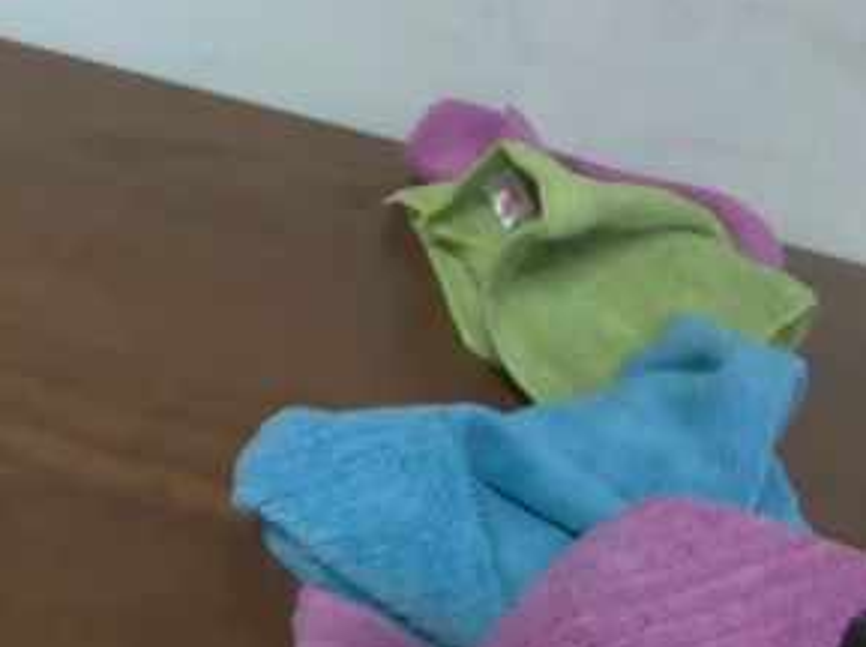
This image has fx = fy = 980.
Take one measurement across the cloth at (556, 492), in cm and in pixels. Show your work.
True size ≈ 17.8 cm
Endpoints: (275, 556), (775, 444)
Size in the image = √((775 − 275)² + (556 − 444)²) = 512 px
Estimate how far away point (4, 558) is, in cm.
29.5
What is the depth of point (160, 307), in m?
0.416
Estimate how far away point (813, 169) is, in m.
0.615
